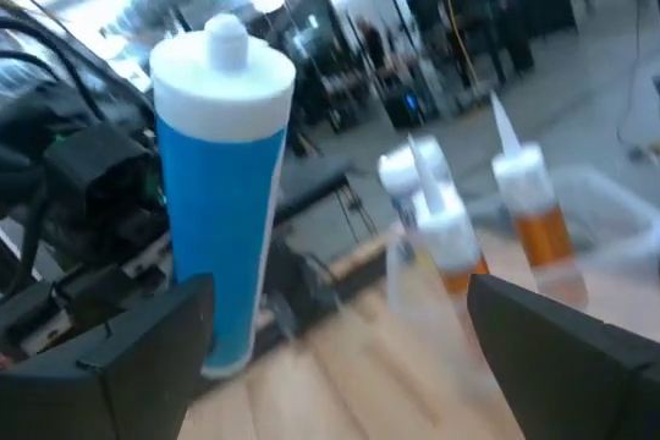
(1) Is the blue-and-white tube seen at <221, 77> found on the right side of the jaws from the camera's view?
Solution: no
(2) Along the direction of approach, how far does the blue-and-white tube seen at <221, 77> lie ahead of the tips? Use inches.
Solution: approx. 1.6 in
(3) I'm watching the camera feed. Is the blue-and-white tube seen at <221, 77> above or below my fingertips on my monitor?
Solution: above
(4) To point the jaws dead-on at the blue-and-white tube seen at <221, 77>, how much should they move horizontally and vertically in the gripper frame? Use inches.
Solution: left: 1.5 in / up: 2.1 in
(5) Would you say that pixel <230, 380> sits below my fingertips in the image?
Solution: yes
